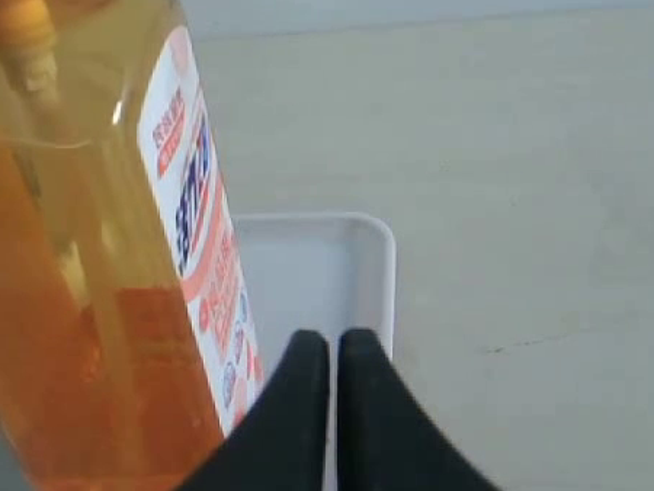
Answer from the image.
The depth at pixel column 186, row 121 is 21 centimeters.
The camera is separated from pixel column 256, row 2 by 62 centimeters.
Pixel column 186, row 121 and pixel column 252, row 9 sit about 46 centimeters from each other.
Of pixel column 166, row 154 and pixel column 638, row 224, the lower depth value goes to pixel column 166, row 154.
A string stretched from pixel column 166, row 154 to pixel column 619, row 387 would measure 23 centimeters.
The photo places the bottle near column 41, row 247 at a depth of 19 centimeters.
